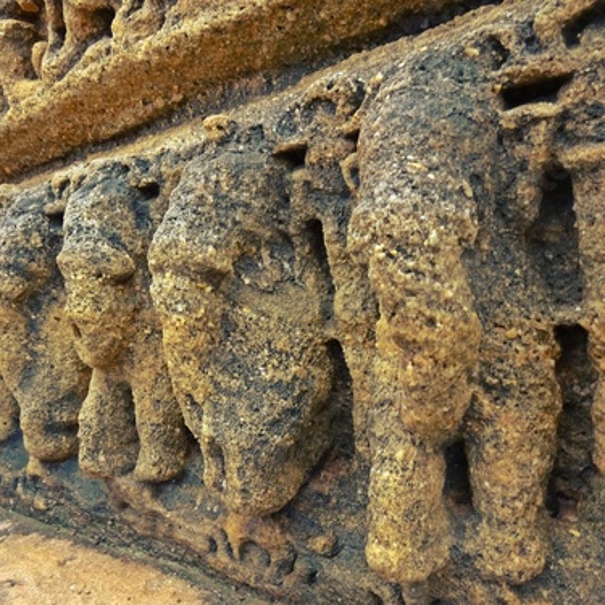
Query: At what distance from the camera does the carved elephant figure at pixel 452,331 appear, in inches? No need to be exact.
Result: 20
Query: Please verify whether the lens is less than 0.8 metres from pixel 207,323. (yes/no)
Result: Yes.
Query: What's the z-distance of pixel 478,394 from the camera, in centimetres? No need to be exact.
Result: 53
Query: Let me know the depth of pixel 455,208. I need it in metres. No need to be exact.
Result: 0.50
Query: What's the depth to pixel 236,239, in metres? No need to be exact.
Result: 0.62
